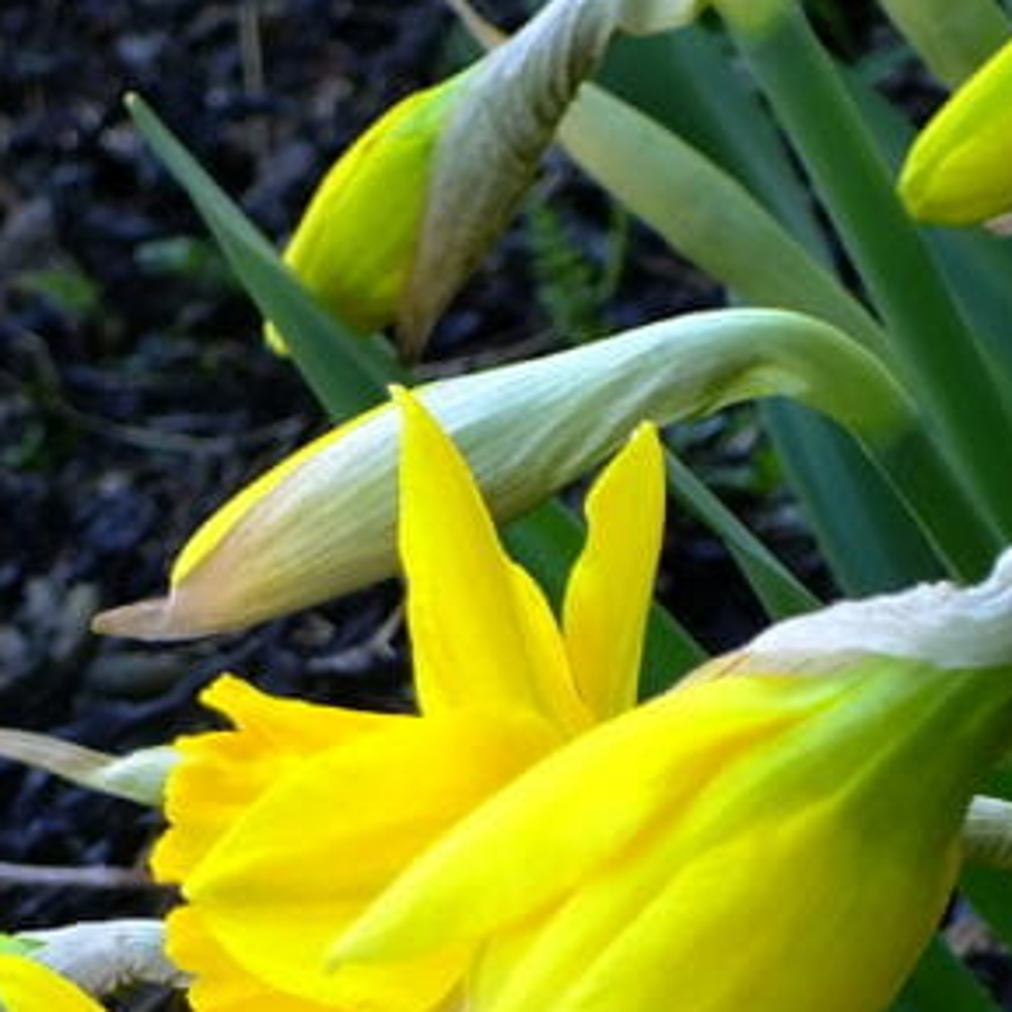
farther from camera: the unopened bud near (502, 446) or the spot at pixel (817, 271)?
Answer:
The spot at pixel (817, 271)
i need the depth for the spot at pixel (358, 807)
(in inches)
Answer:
Approx. 13.3in
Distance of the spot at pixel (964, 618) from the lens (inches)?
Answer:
Approx. 12.9in
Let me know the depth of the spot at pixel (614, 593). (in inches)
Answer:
Approx. 14.2in
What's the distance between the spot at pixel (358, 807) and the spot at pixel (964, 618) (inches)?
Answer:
Approx. 1.9in
